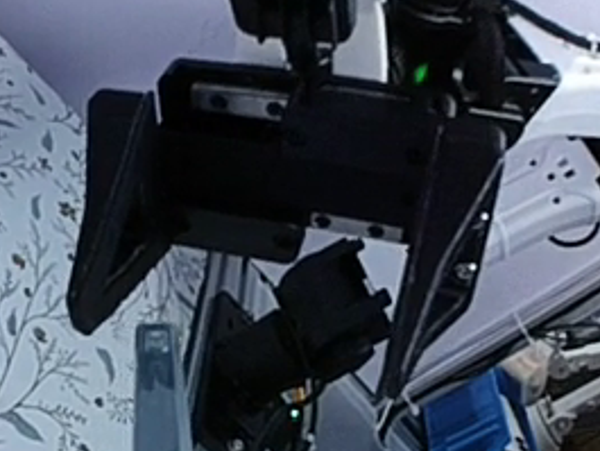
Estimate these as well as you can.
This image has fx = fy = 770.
the depth at the spot at <62, 384>, in inches?
Answer: 17.5 inches.
is the spot at <3, 191> closer than 30 inches to the camera
Write 1 for yes and 0 for no.
Answer: 1
For this image, is the spot at <159, 225> less than 20 inches away from the camera? Write 1 for yes and 0 for no.
Answer: 1
Can you tell how far the spot at <272, 402> is from the camera, in inches?
Answer: 24.3 inches.
At what distance from the camera does the spot at <16, 71> appear, in inches?
Answer: 25.3 inches.
Need the closer of the spot at <218, 359> and the spot at <284, 32> to the camera.
Answer: The spot at <284, 32>.
